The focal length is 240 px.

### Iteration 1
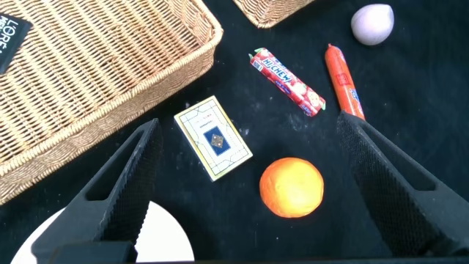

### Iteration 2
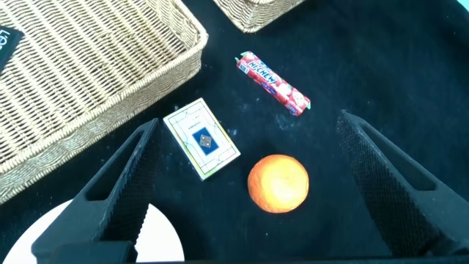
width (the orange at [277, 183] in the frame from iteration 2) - 2.7 inches
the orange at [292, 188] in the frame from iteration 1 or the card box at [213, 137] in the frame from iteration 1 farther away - the card box
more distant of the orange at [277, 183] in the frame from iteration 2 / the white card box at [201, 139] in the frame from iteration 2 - the white card box
